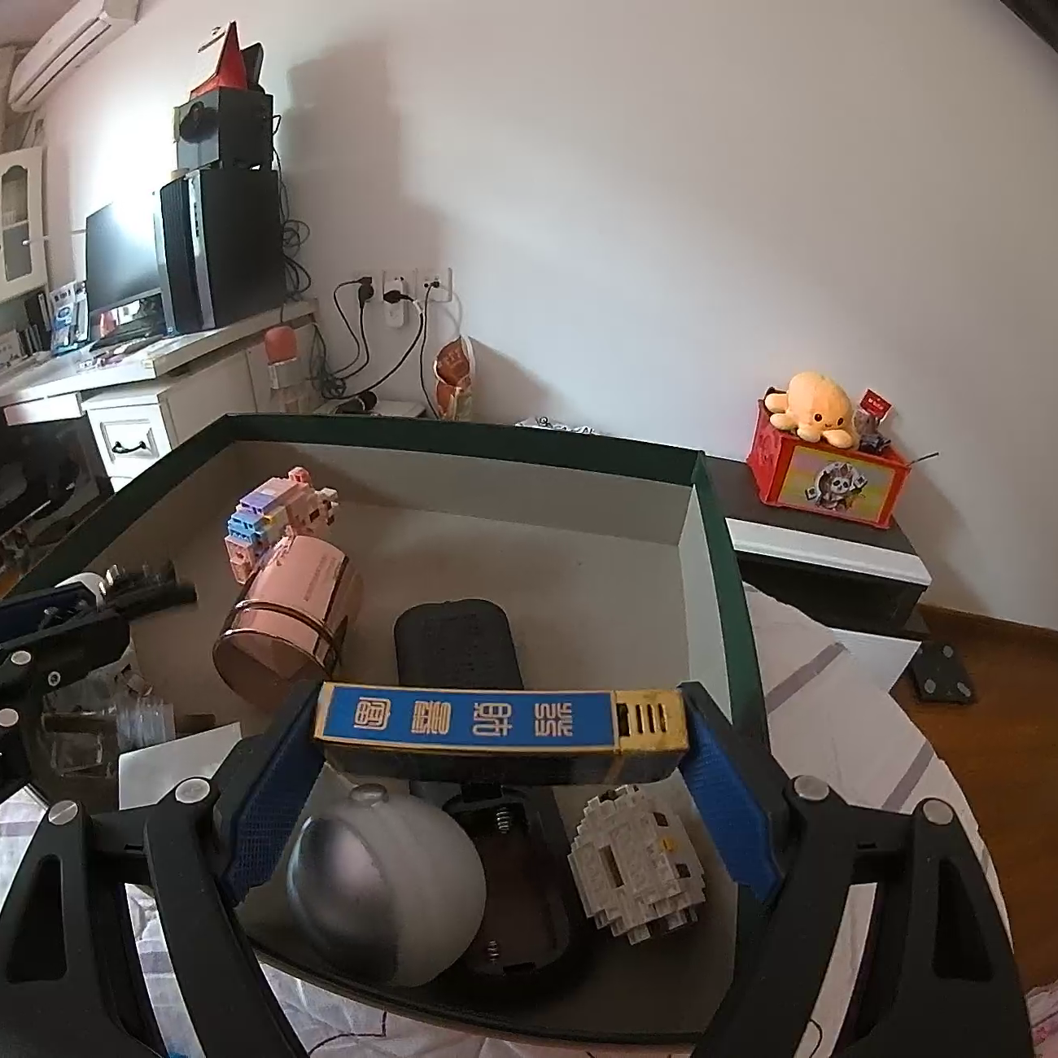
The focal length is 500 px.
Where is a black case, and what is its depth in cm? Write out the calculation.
Pixel: (458, 652)
Edges: (394, 644), (513, 644)
Apparent size = 513 - 394 = 119 px
Real size ≈ 4.5 cm
Distance = focal length · real size / apparent size = 500 · 4.5 / 119 = 18.9 cm
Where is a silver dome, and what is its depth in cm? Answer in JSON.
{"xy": [378, 887], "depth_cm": 7.5}
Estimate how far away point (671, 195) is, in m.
0.78
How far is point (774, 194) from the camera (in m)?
0.71
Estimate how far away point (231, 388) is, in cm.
89.8
